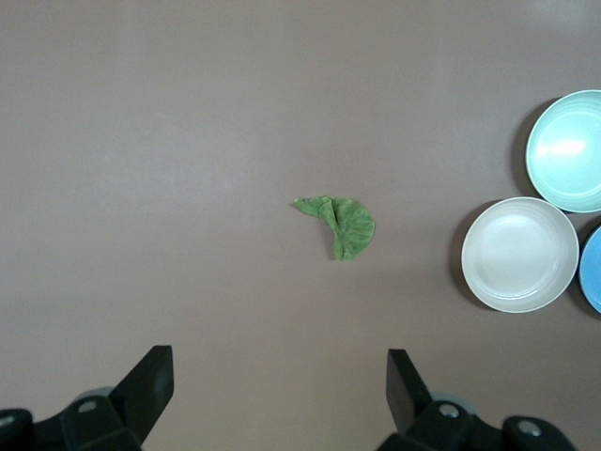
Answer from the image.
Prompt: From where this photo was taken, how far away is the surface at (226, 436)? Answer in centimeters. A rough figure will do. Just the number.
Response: 68

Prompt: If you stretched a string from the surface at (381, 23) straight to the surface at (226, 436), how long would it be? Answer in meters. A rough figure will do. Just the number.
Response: 0.78

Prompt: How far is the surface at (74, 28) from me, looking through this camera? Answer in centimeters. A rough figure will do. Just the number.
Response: 61

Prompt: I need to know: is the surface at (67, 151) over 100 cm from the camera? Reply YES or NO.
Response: NO

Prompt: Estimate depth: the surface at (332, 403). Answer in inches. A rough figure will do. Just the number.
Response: 26

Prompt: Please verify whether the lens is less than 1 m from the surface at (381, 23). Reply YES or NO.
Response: YES

